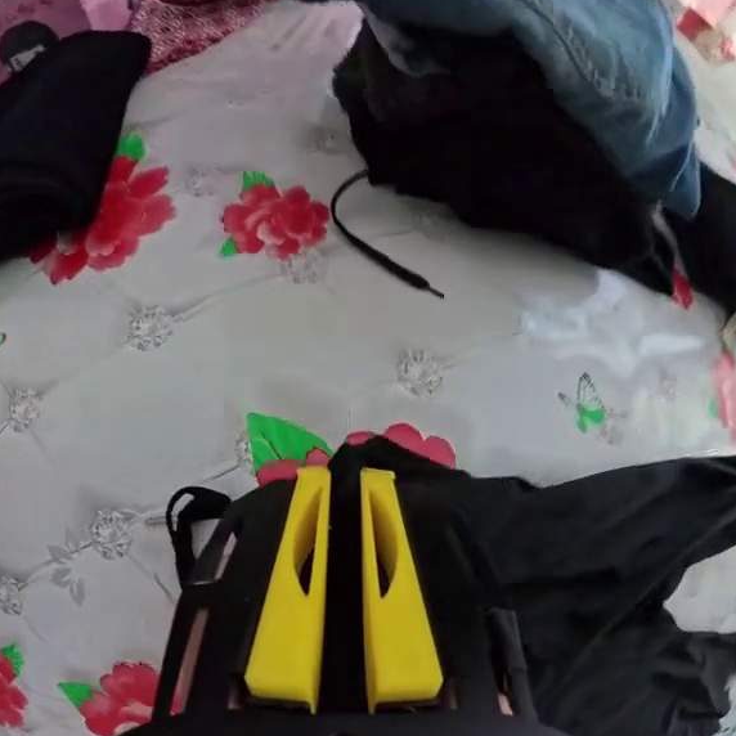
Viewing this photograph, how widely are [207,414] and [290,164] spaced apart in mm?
209

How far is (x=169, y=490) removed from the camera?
185 millimetres

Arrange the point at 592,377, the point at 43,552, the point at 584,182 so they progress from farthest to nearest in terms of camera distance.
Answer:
the point at 592,377
the point at 584,182
the point at 43,552

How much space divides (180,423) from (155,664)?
15.6 centimetres

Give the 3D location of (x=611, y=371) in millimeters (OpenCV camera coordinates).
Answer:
(213, -9, 282)

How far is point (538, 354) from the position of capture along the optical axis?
0.872 ft

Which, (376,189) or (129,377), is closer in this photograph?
(129,377)

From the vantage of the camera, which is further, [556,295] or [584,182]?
[556,295]

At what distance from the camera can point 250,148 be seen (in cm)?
27.4

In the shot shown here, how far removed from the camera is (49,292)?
208 mm

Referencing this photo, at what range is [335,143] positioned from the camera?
0.953ft

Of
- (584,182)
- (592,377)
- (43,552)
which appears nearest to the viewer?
(43,552)

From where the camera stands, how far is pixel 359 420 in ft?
0.725

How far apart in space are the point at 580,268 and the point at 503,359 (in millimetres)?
144

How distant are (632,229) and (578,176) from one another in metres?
0.085

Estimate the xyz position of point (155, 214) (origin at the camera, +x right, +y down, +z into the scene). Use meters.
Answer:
(-0.155, -0.125, 0.240)

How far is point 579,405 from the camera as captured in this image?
0.262 m

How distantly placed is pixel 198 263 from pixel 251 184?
0.079 metres

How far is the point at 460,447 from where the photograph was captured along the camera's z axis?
0.753 ft

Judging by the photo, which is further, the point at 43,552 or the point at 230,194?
the point at 230,194

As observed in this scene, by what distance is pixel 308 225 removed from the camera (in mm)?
258

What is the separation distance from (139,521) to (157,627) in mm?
68

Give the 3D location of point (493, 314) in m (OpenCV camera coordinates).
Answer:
(0.093, -0.043, 0.266)
